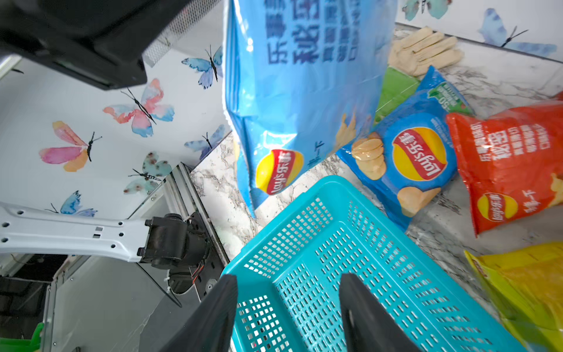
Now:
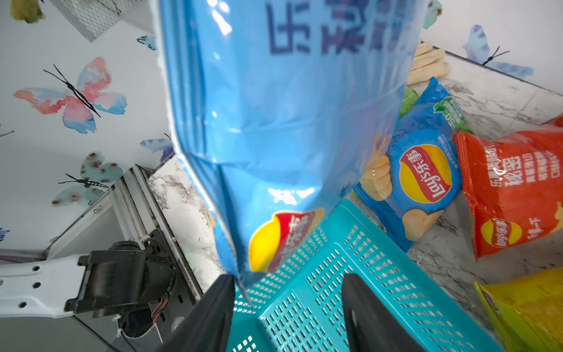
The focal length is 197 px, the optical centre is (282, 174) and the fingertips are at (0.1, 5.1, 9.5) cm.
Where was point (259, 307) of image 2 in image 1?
[273, 273]
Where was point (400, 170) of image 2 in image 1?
[393, 151]
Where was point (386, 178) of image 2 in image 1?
[379, 158]
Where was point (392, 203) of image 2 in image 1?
[387, 181]
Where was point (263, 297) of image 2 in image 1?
[276, 263]
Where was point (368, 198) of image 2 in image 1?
[366, 178]
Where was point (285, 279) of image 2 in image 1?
[294, 250]
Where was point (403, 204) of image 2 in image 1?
[397, 182]
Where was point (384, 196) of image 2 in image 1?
[379, 175]
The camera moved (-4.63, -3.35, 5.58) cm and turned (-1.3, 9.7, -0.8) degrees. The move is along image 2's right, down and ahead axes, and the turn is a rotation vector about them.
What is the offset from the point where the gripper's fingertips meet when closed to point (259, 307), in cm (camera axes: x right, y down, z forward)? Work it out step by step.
Match in image 1: (273, 273)
Lens distortion: small
Without the rotation = (273, 273) rotated by (1.3, -9.7, 0.8) degrees = (238, 269)
Disparity in y = 269 - 307 = -38 px
Pixels from centre = 269 - 174 = 95 px
Depth = (focal length · move down - pixels from centre · move ahead) / disparity = (197 · (-3.35) - 95 · 5.58) / (-38) = (-659.95 - 530.1) / (-38) = -1190.05 / (-38) = 31.3 cm
Right of the camera ≈ -3.7 cm
Down from the camera ≈ 19.7 cm
Offset = (right, down, depth) - fingertips = (-3.7, 19.7, 31.3) - (0.1, 5.1, 9.5) = (-3.8, 14.6, 21.8) cm
Is that point where the fingertips would close? no
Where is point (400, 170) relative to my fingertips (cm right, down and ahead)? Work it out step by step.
Match in image 1: (393, 151)
Lens distortion: small
Without the rotation = (393, 151) rotated by (1.3, -9.7, 0.8) degrees = (353, 150)
Disparity in x = 353 - 400 = -47 px
Pixels from centre = 353 - 282 = 71 px
Depth = (focal length · move right - pixels from centre · move ahead) / disparity = (197 · (-4.63) - 71 · 5.58) / (-47) = (-912.11 - 396.18) / (-47) = -1308.29 / (-47) = 27.8 cm
Right of the camera = (x - centre x) · depth / focal length = (400 - 282) · 27.8 / 197 = 16.7 cm
Down from the camera = (y - centre y) · depth / focal length = (170 - 174) · 27.8 / 197 = -0.6 cm
Offset = (right, down, depth) - fingertips = (16.7, -0.6, 27.8) - (0.1, 5.1, 9.5) = (16.6, -5.7, 18.3) cm
Is that point where the fingertips would close? no
